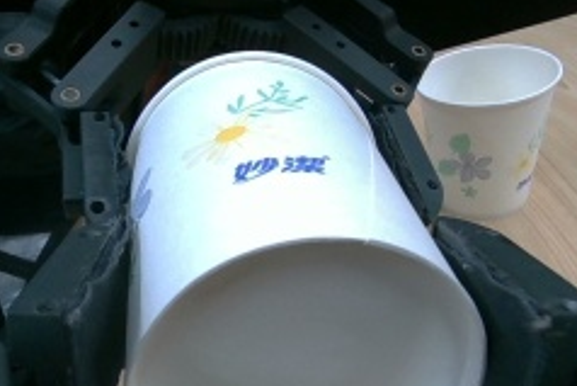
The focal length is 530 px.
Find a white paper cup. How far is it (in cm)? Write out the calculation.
Position in the image: (306, 328)
Opposite edges: (135, 280), (457, 283)
Apparent span = √((457 − 135)² + (283 − 280)²) = 322 px
Physical span ≈ 4.5 cm
Distance from the camera = focal length × physical span ÷ apparent span = 530 × 4.5 ÷ 322 = 7.4 cm
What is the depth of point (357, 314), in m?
0.073
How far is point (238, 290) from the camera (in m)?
0.070
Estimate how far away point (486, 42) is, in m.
0.494
